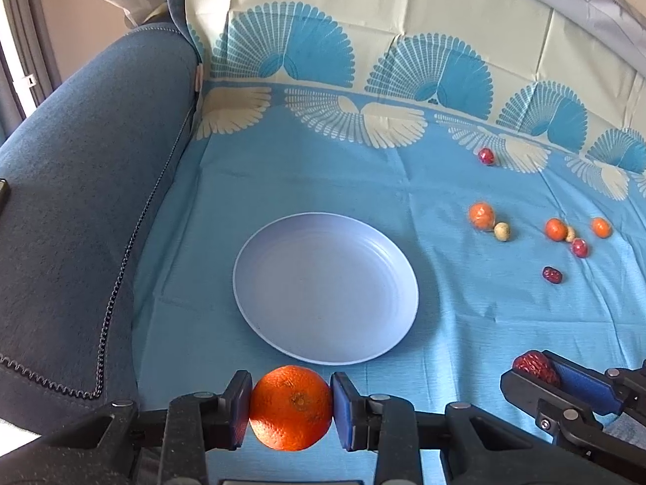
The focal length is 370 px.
**Looking at the plate at (322, 284), how wide is it (millimeters)? No need to be exact.**
198mm

**Please compute the straight-line distance between the blue cloth at (280, 168) and the plate at (322, 284). Answer in millimeters. No need to be exact.**
217mm

